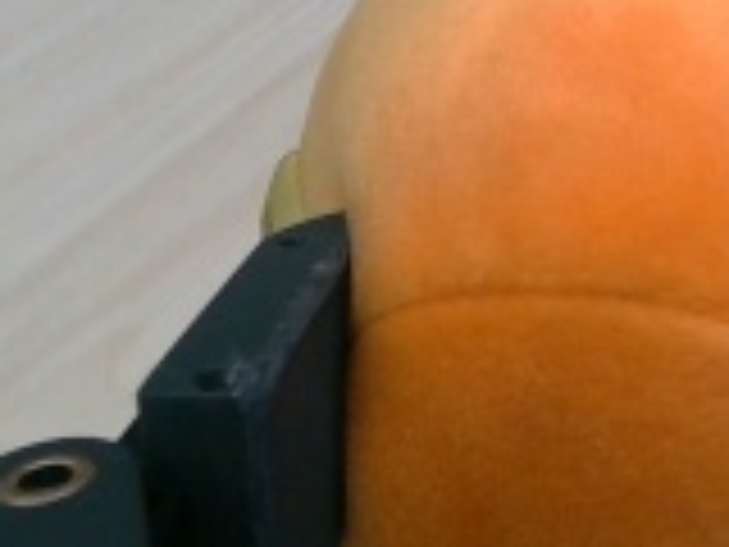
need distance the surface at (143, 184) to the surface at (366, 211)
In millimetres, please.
About 157 millimetres.
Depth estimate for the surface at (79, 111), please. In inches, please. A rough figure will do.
About 10 inches.
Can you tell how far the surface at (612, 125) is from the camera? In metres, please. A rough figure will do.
About 0.08 metres.
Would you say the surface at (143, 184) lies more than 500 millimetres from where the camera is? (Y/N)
N.
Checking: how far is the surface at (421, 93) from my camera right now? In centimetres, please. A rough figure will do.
About 9 centimetres.
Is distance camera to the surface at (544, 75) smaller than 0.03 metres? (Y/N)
N.
